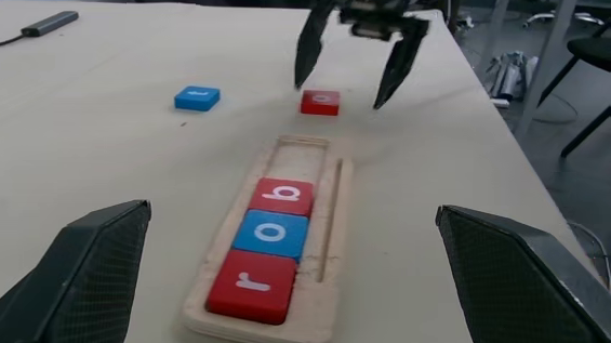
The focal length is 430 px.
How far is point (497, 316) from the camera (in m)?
0.078
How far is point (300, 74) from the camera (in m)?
0.365
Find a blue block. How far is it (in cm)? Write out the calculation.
Position in the image: (268, 233)
Edge pixels: (241, 227), (304, 240)
Apparent size = sqrt((304 - 241)^2 + (240 - 227)^2) = 64 px
True size: about 3.2 cm
Distance from the camera = focal length * true size / apparent size = 430 * 3.2 / 64 = 21.5 cm
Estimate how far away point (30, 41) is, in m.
0.583
